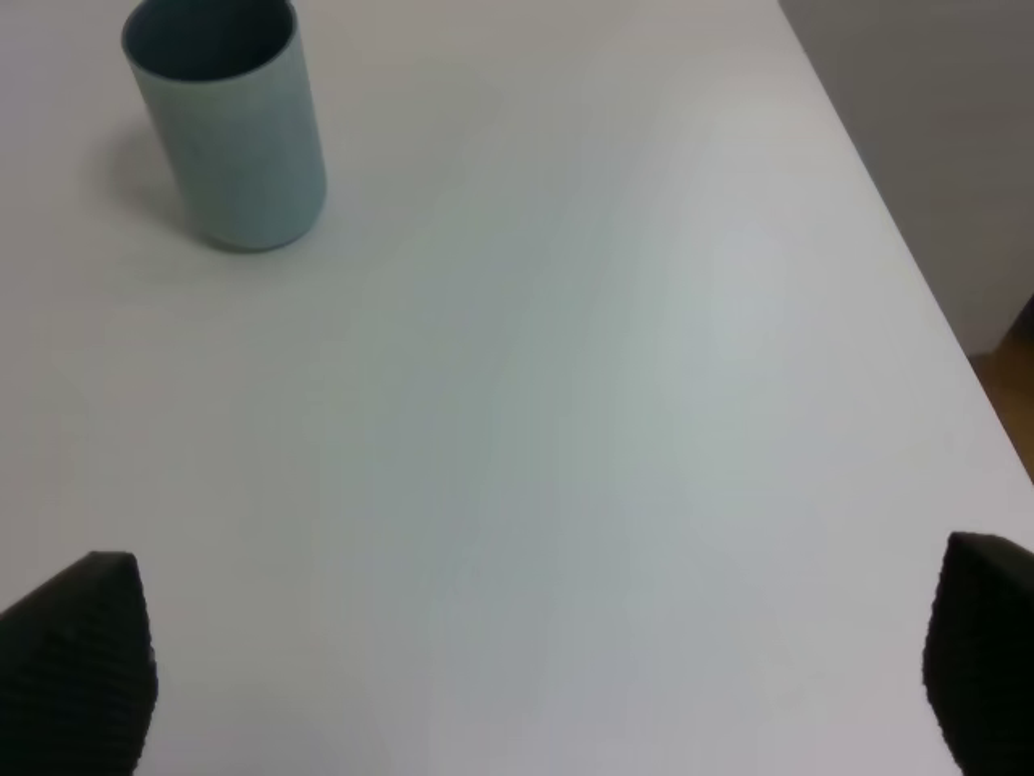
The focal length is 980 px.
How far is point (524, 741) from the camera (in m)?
0.34
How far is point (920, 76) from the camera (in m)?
0.89
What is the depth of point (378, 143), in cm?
53.0
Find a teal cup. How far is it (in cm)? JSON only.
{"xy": [217, 65], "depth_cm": 44.9}
